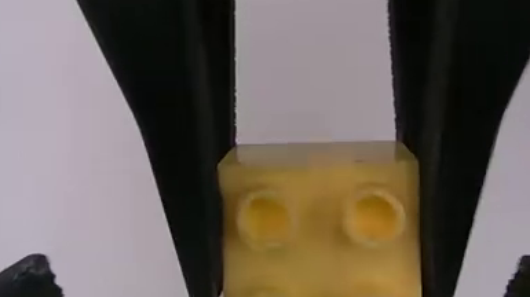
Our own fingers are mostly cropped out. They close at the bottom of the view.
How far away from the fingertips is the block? 1.5 cm.
